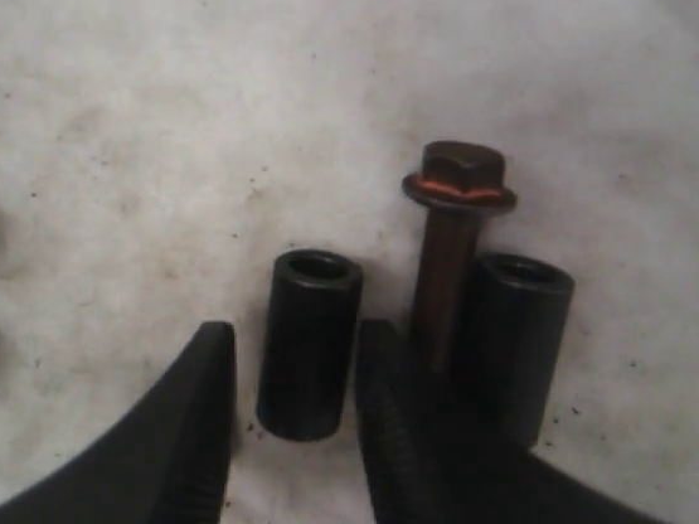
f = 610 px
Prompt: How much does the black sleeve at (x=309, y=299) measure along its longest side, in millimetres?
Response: 37

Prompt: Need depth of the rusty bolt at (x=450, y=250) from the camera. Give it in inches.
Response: 4.5

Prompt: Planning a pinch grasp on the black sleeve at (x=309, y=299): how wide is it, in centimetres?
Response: 1.7

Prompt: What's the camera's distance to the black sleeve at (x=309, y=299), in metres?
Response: 0.113

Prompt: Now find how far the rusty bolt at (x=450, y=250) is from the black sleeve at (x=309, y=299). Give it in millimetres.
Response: 28

